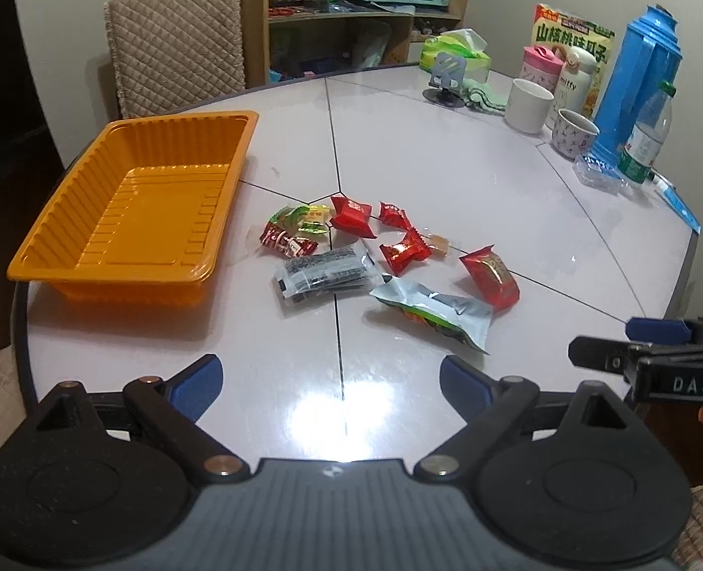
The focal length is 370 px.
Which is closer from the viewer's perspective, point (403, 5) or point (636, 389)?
point (636, 389)

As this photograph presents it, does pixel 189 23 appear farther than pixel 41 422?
Yes

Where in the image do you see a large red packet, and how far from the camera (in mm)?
(490, 275), 326 mm

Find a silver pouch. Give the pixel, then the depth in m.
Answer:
(435,314), 0.299 m

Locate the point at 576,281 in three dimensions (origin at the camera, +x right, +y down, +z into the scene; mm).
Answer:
(267, -2, 378)

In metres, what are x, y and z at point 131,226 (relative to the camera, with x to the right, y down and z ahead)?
(-0.249, -0.065, 0.361)

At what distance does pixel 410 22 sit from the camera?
111.3 centimetres

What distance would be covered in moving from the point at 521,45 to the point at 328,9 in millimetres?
745

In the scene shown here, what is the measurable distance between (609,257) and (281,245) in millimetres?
424

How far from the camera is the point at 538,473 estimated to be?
5.4cm

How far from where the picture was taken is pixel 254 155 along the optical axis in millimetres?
464

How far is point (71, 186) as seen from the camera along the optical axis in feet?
1.02

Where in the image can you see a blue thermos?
(639, 85)

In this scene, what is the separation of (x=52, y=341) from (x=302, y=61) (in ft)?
4.79

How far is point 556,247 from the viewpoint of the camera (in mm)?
410

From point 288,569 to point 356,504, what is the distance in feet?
0.06

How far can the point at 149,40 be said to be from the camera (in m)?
0.80

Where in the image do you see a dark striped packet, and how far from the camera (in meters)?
(323,273), 0.318 meters

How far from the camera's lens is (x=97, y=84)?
37.77 inches

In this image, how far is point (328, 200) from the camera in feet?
1.37

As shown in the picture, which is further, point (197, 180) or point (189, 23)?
point (189, 23)

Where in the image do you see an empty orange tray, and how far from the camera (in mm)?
[93,214], 348 mm

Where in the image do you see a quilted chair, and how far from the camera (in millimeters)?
[175,45], 864 millimeters
